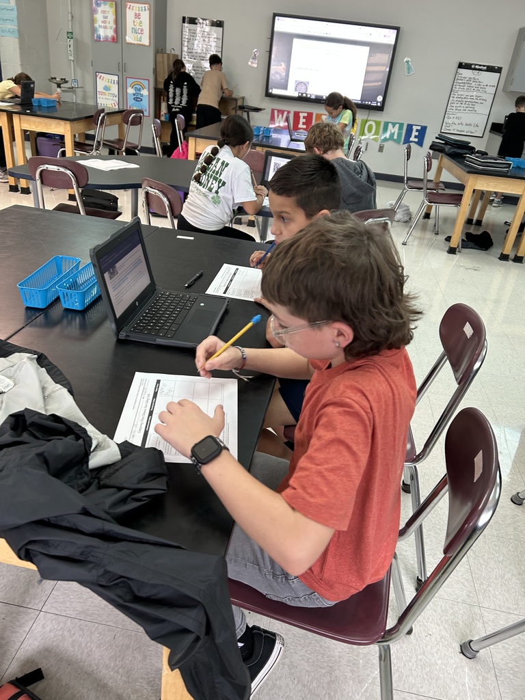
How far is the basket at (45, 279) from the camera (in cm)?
144.2
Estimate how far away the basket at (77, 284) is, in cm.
146.0
